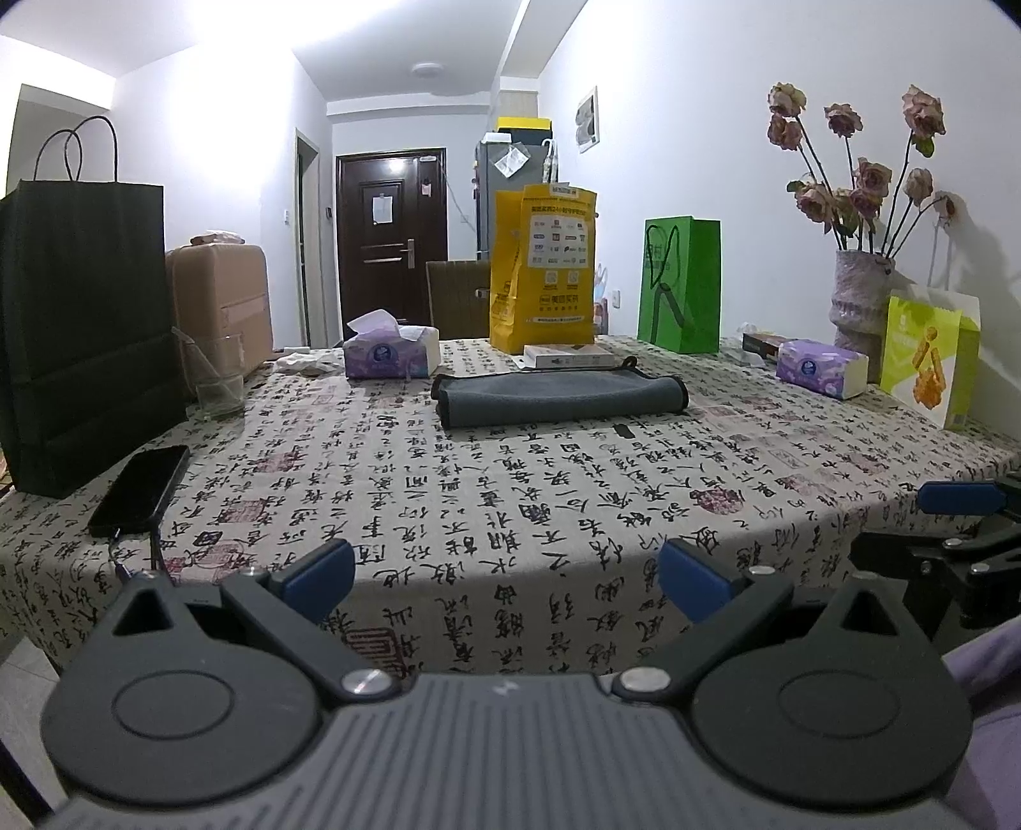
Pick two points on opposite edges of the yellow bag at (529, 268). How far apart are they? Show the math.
Actual span ≈ 19.0 cm
Edges: (491, 267), (594, 270)
Apparent span = √((594 - 491)² + (270 - 267)²) = 103 px
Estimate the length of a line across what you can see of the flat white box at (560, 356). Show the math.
Actual span ≈ 14.9 cm
Edges: (523, 357), (616, 356)
Apparent span = √((616 - 523)² + (357 - 356)²) = 93 px
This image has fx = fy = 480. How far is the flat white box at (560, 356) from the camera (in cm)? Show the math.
Depth = focal length × actual span / apparent span = 480 × 14.9 / 93 = 76.9 cm
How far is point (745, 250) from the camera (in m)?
1.197
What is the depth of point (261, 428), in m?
0.502
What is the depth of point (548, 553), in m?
0.286
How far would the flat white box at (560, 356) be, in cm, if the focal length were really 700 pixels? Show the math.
Depth = focal length × actual span / apparent span = 700 × 14.9 / 93 = 112.2 cm
